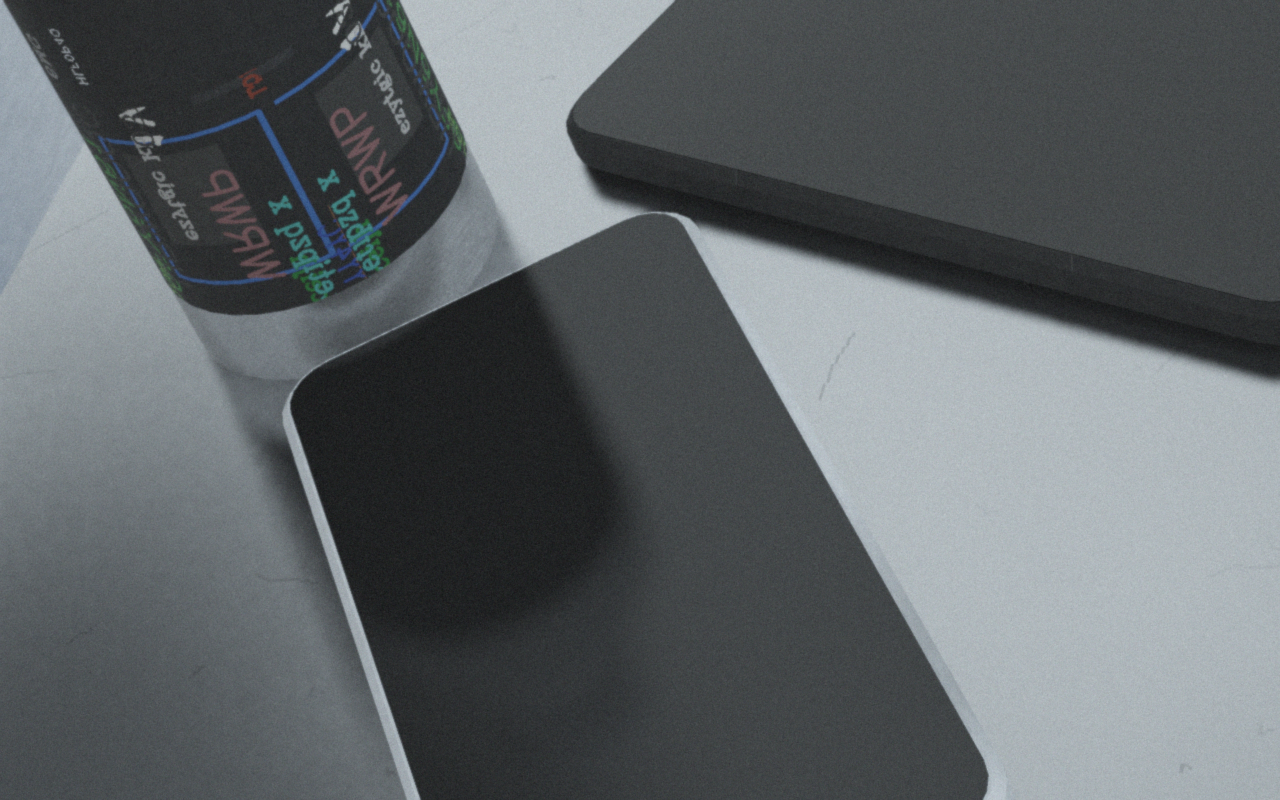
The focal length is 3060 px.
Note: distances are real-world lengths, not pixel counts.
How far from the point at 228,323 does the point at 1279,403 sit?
0.584 ft

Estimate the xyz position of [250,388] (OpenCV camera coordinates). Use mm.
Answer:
(-66, -2, 519)

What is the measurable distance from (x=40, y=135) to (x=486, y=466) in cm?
147.3

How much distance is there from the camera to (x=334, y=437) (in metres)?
0.487

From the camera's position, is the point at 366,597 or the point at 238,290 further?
the point at 238,290

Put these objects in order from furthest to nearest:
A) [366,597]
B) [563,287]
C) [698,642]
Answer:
[563,287] → [366,597] → [698,642]

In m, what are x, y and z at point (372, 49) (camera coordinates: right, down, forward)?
(-0.043, -0.056, 0.490)

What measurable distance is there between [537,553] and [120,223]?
0.508 feet

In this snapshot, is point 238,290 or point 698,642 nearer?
point 698,642

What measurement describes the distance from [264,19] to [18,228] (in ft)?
4.537

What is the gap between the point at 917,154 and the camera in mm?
490

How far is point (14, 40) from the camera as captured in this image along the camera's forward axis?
1.989 metres

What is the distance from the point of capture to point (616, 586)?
0.440 metres

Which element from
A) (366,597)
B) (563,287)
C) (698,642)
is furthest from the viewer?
(563,287)

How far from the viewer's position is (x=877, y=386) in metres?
0.465

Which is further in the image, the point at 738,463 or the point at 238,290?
the point at 238,290

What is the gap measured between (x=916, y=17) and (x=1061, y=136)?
0.156 feet

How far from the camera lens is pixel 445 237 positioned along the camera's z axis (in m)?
0.512

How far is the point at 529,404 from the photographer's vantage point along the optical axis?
47.7cm

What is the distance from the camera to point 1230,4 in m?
0.490

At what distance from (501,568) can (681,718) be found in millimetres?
47

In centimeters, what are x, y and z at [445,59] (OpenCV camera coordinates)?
(-3.6, -6.4, 57.3)

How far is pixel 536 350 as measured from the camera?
1.594 ft
